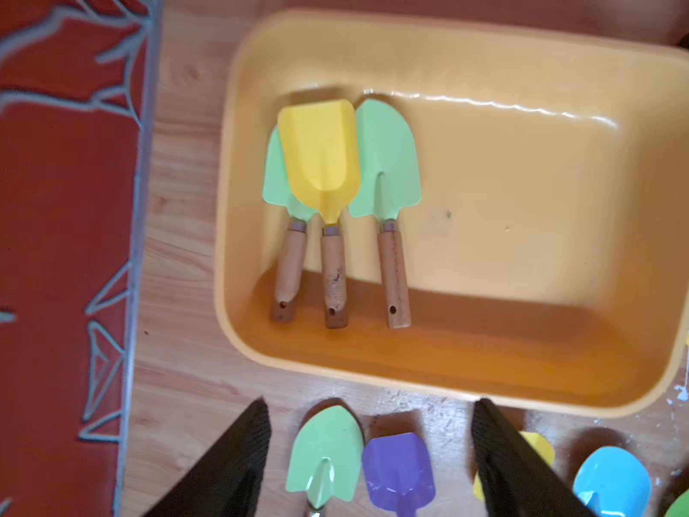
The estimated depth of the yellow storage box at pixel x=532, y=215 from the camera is 0.254 m.
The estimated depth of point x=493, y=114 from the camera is 0.248 m.
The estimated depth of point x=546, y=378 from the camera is 0.234 m.
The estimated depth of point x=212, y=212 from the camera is 0.301 m.
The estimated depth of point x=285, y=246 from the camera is 0.270 m.
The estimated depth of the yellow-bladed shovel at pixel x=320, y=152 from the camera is 0.250 m.
